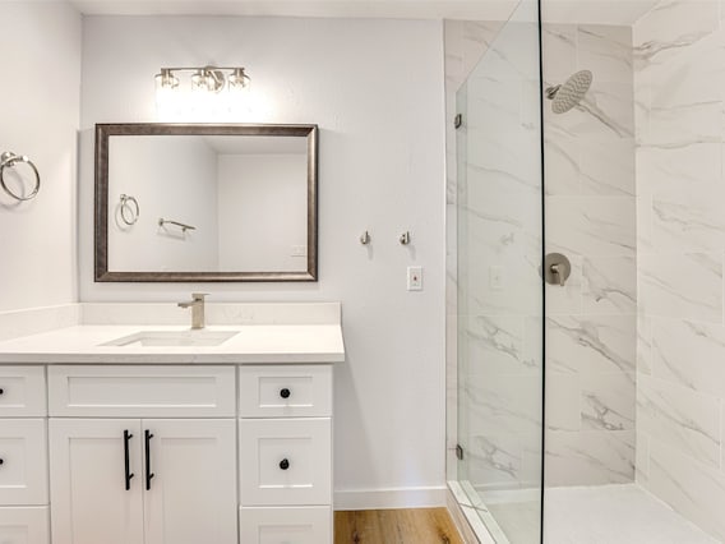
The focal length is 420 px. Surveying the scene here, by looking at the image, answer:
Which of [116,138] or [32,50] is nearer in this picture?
[32,50]

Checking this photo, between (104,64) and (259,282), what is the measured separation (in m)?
1.20

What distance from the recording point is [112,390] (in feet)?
4.19

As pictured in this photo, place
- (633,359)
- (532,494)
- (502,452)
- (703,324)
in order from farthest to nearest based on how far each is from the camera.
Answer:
1. (633,359)
2. (703,324)
3. (502,452)
4. (532,494)

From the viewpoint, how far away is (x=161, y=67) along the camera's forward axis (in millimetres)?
1858

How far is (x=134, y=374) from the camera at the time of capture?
50.5 inches

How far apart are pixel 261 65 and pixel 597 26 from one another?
1.55 m

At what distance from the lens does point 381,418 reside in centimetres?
190

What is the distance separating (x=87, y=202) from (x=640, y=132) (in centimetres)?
252

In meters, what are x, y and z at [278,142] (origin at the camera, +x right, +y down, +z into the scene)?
(-0.38, -0.58, 1.86)

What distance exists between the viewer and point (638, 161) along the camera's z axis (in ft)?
6.44

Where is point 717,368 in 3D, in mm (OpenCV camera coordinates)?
(1332, 362, 1640)

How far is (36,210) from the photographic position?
5.23 feet

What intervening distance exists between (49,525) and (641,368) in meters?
2.37

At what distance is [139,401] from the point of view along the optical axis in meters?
1.28

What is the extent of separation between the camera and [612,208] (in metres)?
1.97

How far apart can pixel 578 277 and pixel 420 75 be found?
1166 millimetres

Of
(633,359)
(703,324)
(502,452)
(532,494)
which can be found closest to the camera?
(532,494)

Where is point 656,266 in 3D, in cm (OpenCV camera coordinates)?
(128, -2, 189)

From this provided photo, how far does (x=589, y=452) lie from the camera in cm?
199

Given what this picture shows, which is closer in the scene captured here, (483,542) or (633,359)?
(483,542)

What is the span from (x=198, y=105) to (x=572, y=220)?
1768 millimetres

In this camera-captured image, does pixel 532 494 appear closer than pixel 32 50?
Yes
